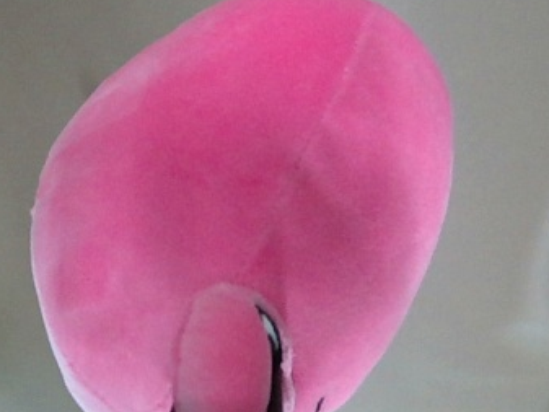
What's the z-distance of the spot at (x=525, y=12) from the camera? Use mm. 499 mm
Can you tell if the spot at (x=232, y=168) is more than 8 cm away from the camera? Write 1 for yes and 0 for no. 1
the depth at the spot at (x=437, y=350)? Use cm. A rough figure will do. 79 cm
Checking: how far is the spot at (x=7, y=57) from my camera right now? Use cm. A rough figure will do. 53 cm
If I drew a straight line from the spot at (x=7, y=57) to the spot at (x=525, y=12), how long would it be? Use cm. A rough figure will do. 43 cm
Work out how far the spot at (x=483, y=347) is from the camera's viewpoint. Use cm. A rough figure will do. 79 cm
